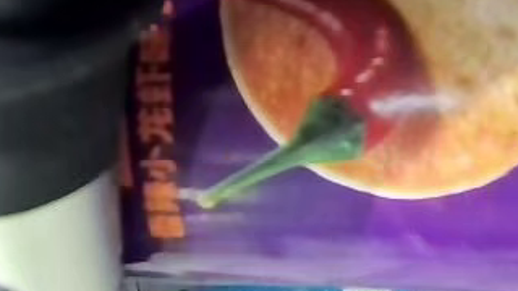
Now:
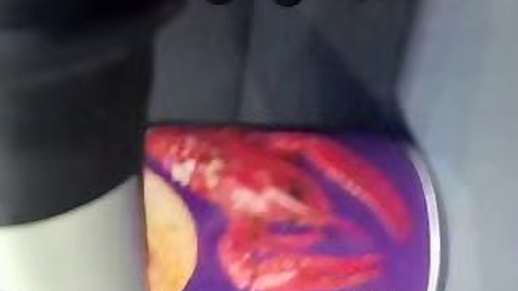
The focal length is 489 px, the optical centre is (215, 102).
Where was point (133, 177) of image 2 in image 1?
on the gripper
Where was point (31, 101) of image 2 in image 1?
on the gripper
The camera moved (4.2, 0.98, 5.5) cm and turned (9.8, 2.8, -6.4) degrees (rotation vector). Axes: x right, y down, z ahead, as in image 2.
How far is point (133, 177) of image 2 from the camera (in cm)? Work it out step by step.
Match in image 1: it moves with the camera, so can't triangulate
Depth: about 7.3 cm
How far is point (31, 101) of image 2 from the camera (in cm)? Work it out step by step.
Match in image 1: it moves with the camera, so can't triangulate
Depth: about 5.6 cm
